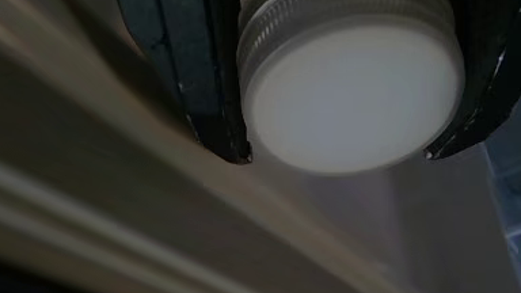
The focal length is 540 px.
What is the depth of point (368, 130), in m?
0.09
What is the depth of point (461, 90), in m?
0.09
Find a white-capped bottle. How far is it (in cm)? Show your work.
Position in the image: (346, 92)
Endpoints: (240, 27), (452, 27)
Apparent size = 452 - 240 = 212 px
Actual size ≈ 3.2 cm
Distance = focal length × actual size / apparent size = 540 × 3.2 / 212 = 8.2 cm
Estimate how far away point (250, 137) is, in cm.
9.4
